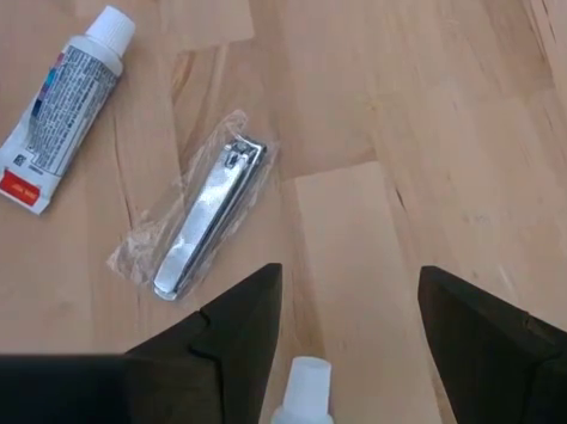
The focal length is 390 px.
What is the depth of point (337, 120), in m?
0.186
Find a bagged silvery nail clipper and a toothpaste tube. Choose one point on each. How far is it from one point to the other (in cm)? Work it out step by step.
Bagged silvery nail clipper: at (162, 257), depth ≈ 17.3 cm
Toothpaste tube: at (23, 172), depth ≈ 17.6 cm
Gap in the image plane ≈ 7.6 cm
Depth gap = 17.6 − 17.3 = 0.3 cm
Straight-line distance = √(gap in the image plane² + depth gap²) = √(7.6² + 0.3²) = 7.6 cm
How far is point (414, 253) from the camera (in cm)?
17.0
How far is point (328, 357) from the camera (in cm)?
16.1
